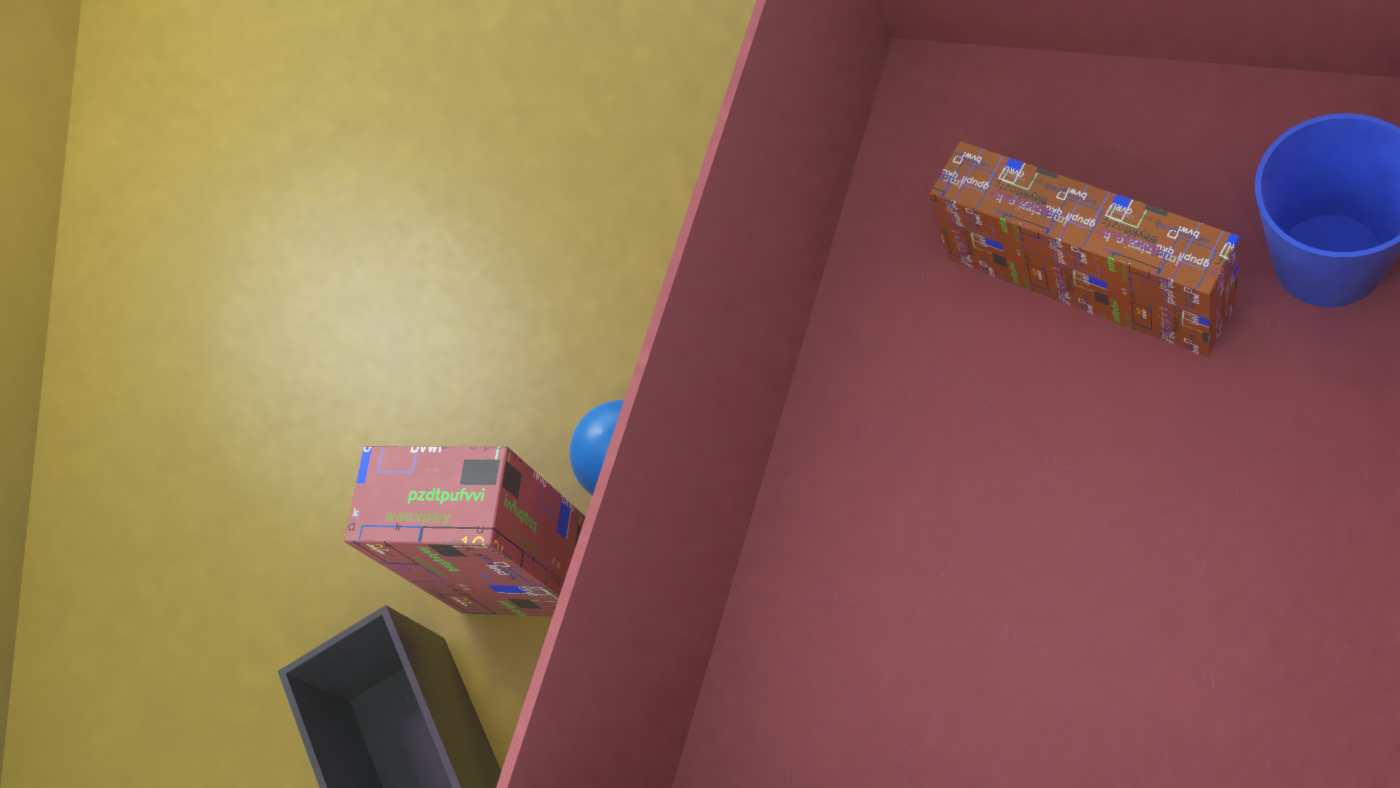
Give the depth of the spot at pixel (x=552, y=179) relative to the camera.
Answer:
109.2 centimetres
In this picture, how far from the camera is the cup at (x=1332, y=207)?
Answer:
89.9 centimetres
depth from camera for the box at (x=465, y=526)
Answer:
82.0 centimetres
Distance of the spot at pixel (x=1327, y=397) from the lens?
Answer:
86.7 centimetres
